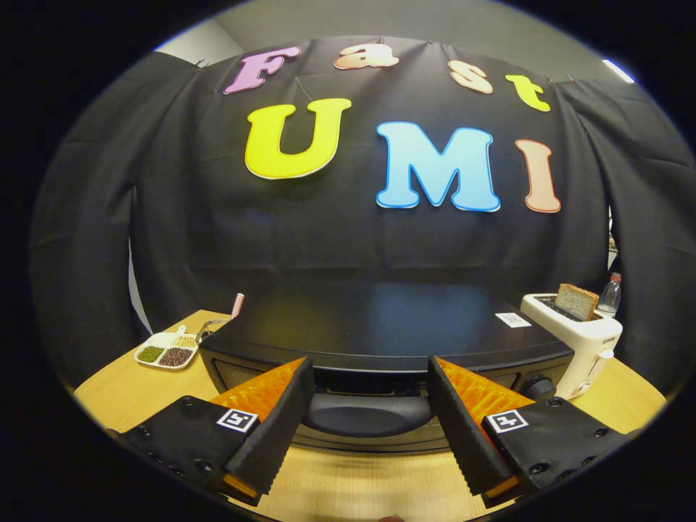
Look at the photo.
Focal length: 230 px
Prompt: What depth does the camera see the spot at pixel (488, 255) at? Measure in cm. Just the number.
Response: 54.5

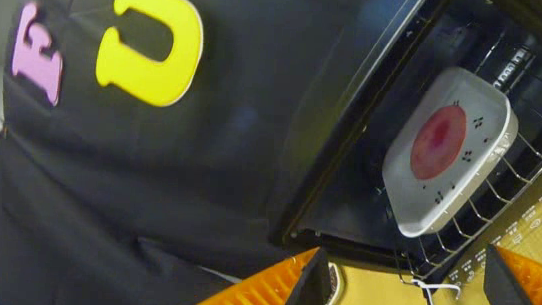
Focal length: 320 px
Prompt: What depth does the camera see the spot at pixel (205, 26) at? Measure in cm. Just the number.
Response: 59.9

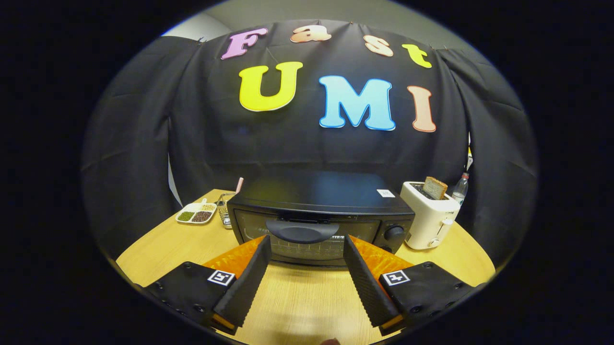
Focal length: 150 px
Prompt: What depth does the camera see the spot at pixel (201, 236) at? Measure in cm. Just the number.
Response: 30.6

